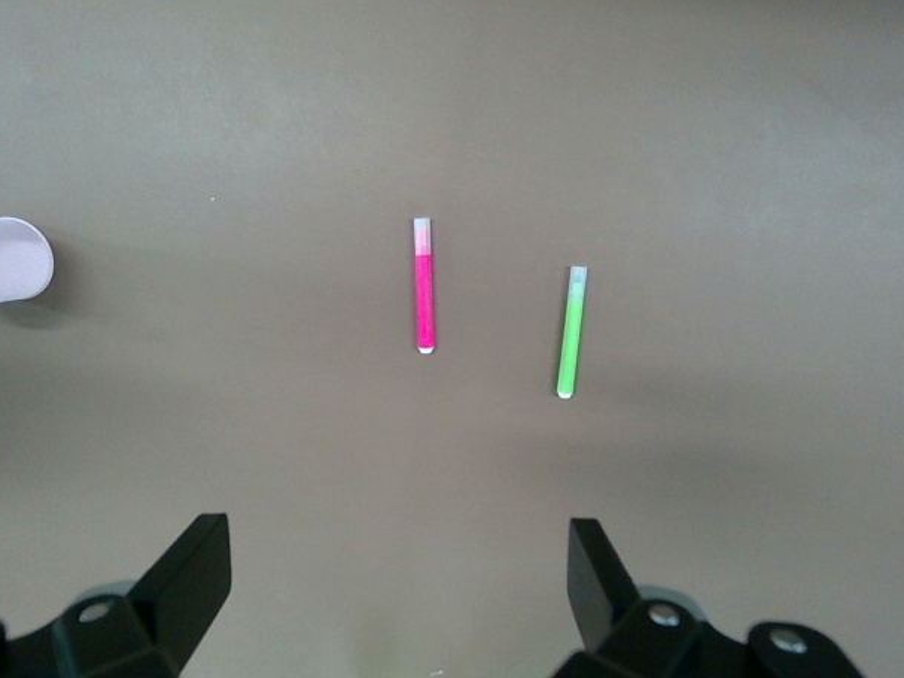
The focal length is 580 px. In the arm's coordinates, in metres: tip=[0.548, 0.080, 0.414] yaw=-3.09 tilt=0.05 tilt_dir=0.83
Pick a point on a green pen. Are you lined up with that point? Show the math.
Green pen: at (577, 276)
Spot straight below the gripper: (441, 321)
Offset right in the image: about 0.131 m
Offset up in the image: about 0.043 m
Image right, in the arm's axes = (cos(yaw), sin(yaw)) = (cos(-3.09), sin(-3.09)) = (-0.999, -0.052)
Image up, in the arm's axes = (-sin(yaw), cos(yaw)) = (0.052, -0.999)
Move = offset right * image right + offset up * image up = 0.131 * (-0.999, -0.052) + 0.043 * (0.052, -0.999) = (-0.129, -0.050) m
Goal = tip + move = (0.548, 0.080) + (-0.129, -0.050) = (0.419, 0.030) m
Length of the move = sqrt((-0.129)^2 + (-0.050)^2) = 0.138 m
Lined up (within 0.02 m)? 0.138 >= 0.02, so no
